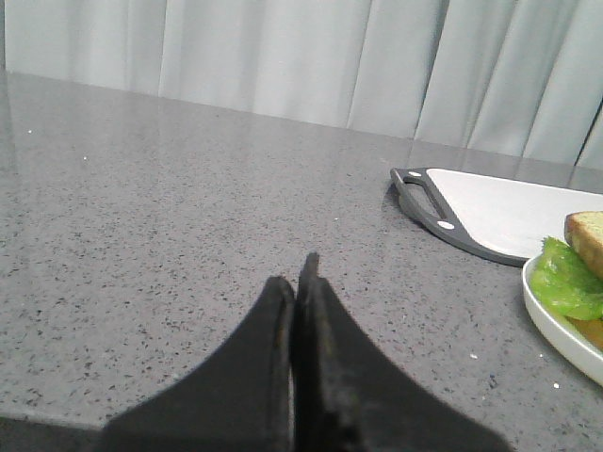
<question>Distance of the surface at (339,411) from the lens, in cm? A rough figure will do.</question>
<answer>7 cm, roughly.</answer>
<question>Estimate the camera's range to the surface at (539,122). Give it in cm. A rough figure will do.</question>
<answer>The surface at (539,122) sits about 77 cm away.</answer>
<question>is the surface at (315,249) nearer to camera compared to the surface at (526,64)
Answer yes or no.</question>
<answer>yes</answer>
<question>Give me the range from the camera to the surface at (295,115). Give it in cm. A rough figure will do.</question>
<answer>That's 78 cm.</answer>
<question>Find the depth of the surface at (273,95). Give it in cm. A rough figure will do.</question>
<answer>Close to 77 cm.</answer>
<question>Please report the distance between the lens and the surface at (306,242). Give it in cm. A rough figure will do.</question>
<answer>Maybe 36 cm.</answer>
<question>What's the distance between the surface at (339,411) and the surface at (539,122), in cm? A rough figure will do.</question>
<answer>Around 82 cm, point to point.</answer>
